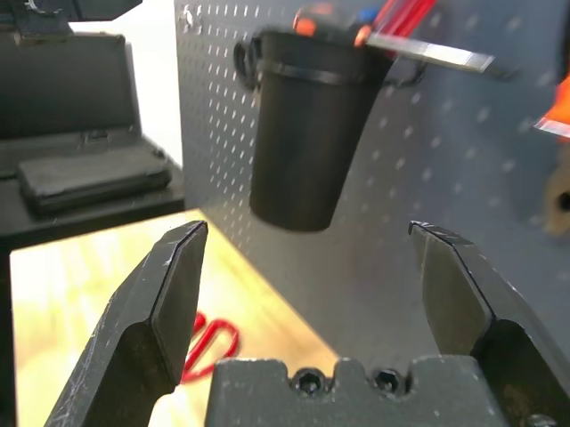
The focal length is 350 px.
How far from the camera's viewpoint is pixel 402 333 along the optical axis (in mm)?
306

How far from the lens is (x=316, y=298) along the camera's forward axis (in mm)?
404

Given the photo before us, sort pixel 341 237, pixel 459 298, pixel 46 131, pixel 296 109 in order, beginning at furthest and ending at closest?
1. pixel 46 131
2. pixel 341 237
3. pixel 296 109
4. pixel 459 298

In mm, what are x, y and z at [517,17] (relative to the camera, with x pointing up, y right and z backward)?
(104, 128, -192)

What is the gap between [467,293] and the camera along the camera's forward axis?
0.291 feet

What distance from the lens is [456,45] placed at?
0.723 ft

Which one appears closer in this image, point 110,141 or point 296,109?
point 296,109

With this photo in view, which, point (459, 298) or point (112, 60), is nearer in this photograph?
point (459, 298)

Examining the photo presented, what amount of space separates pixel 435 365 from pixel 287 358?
354 millimetres

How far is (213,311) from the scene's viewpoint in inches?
17.34

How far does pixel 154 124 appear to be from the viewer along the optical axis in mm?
1312

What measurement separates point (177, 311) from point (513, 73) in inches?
8.50

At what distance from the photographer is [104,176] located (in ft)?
2.879

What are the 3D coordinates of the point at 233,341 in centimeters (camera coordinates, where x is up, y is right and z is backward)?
(-14.8, -5.3, -39.7)

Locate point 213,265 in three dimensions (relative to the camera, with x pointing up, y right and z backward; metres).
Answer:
(-0.083, -0.100, -0.524)

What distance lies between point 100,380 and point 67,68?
58.60 inches

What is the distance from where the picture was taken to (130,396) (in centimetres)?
7.5

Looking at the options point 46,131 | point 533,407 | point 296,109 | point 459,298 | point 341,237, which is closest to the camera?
point 533,407

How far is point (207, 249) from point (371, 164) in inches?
13.45

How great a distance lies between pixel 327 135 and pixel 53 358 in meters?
0.359

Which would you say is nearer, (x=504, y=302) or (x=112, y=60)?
(x=504, y=302)

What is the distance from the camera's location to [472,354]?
8.4cm

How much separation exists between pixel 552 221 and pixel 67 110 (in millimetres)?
1495
